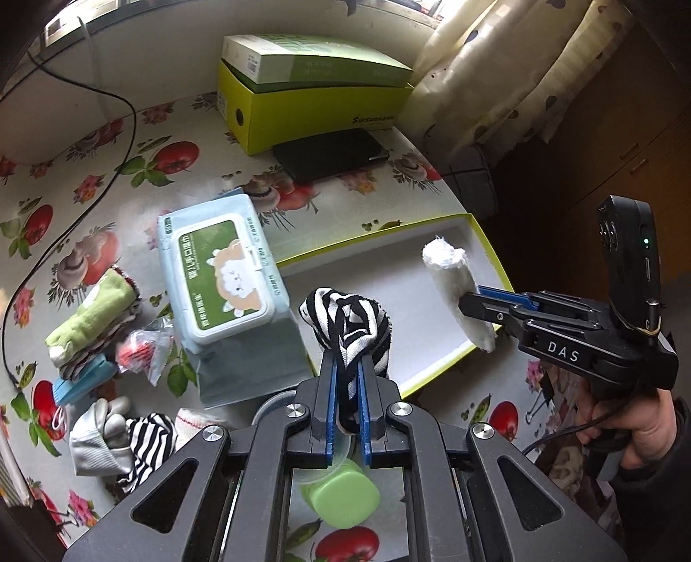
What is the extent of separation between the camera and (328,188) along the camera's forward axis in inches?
12.60

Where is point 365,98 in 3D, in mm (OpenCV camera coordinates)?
(31, -279, 314)

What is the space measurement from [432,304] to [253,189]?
0.253 metres

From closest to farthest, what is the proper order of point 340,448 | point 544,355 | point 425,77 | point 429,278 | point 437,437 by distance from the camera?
point 437,437 < point 544,355 < point 340,448 < point 429,278 < point 425,77

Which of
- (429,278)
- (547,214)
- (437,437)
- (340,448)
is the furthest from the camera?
(547,214)

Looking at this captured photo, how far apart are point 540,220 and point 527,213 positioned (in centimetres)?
6.2

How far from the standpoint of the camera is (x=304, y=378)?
0.685ft

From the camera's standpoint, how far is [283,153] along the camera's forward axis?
31.1 centimetres

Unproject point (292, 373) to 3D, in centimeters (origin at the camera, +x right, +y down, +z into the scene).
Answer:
(-4.2, 6.7, 20.5)

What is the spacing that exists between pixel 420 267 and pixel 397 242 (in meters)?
0.043

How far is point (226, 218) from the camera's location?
19.7 centimetres

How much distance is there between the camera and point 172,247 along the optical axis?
0.176 meters

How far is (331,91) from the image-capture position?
27.2 cm

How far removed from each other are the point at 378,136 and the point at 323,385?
0.434 metres

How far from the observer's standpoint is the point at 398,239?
298 mm

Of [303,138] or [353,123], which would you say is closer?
[303,138]

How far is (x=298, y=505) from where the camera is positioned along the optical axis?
18.6 centimetres

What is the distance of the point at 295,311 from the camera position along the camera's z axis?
248mm

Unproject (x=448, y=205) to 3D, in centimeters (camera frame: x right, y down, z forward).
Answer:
(16.3, -13.2, 37.9)

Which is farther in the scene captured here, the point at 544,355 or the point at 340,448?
the point at 340,448

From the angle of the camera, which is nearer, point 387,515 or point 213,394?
point 213,394

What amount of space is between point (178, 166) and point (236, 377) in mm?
276

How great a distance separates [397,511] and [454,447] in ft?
0.774
